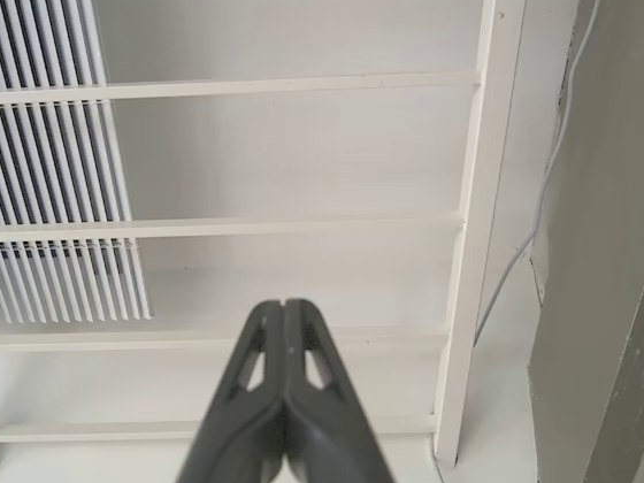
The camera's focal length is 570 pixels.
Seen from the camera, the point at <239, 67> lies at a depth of 94 centimetres.
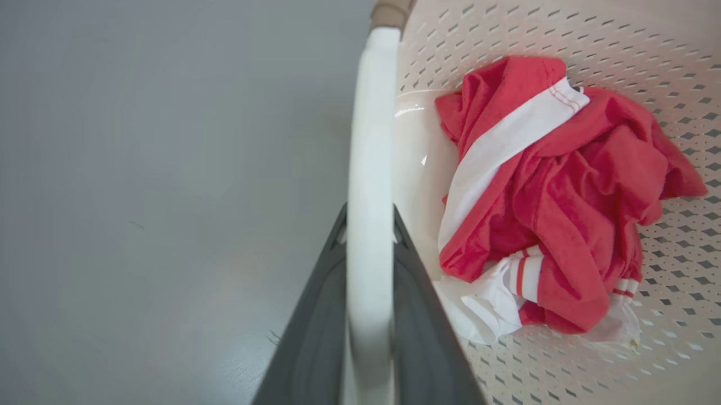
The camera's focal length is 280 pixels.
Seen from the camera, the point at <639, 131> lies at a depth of 16 centimetres.
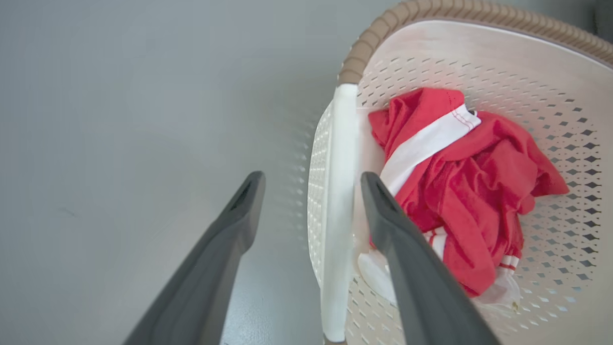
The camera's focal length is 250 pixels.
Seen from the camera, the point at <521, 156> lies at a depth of 20 centimetres.
